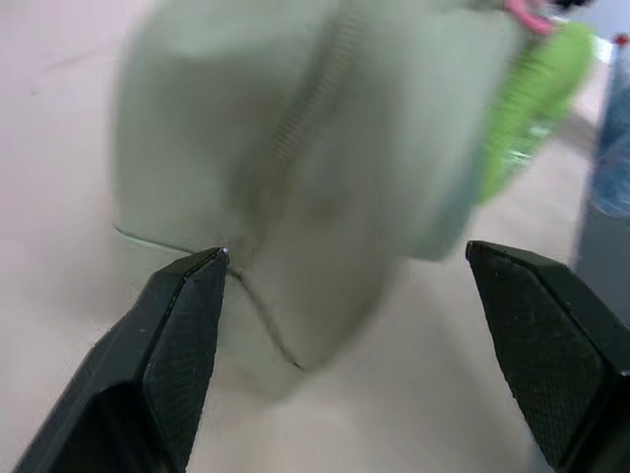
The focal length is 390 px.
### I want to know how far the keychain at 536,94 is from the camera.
around 110 millimetres

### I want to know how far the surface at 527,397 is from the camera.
around 75 millimetres

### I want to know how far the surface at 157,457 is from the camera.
around 62 millimetres

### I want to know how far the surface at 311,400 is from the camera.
around 178 millimetres

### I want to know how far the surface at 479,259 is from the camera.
around 100 millimetres

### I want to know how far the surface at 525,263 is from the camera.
around 78 millimetres

